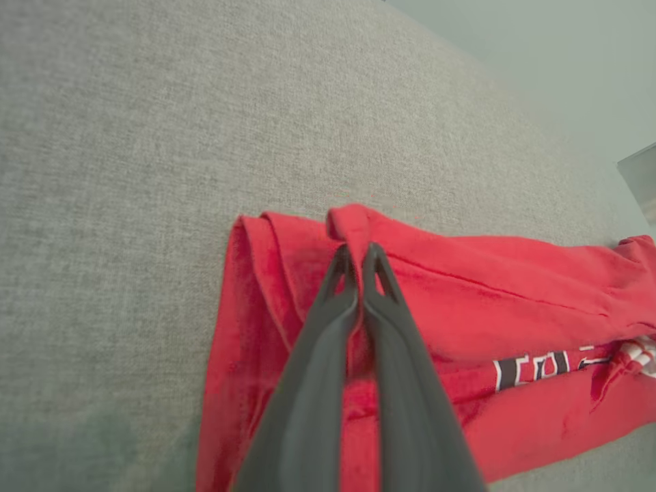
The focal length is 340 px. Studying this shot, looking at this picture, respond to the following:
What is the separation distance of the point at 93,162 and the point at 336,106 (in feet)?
0.40

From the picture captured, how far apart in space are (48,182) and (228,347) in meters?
0.08

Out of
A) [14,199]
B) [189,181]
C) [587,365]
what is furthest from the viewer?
[587,365]

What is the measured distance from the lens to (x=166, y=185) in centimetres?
12.7

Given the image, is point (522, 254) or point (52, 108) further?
point (522, 254)

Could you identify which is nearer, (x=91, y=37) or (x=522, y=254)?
(x=91, y=37)

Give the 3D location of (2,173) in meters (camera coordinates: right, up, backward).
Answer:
(-0.101, 0.022, -0.104)

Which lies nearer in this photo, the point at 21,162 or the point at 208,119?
the point at 21,162

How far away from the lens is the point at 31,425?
3.57 inches

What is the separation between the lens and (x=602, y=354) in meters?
0.23

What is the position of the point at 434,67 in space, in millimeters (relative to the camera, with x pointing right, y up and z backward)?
(89, 149, -269)

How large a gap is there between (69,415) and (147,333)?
28 millimetres

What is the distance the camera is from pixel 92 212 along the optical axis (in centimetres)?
11.3

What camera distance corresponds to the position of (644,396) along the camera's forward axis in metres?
0.24

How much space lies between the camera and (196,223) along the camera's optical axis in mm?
128

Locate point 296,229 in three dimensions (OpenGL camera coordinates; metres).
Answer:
(-0.013, 0.007, -0.141)

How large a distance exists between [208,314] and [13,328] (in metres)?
0.05

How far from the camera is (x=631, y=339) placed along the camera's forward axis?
233mm

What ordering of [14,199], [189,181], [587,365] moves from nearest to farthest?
[14,199] < [189,181] < [587,365]

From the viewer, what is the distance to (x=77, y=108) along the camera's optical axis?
0.396ft

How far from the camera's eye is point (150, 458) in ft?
0.33

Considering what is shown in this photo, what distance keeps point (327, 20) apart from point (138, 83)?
14.1 centimetres

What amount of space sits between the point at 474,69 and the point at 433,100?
0.11 metres
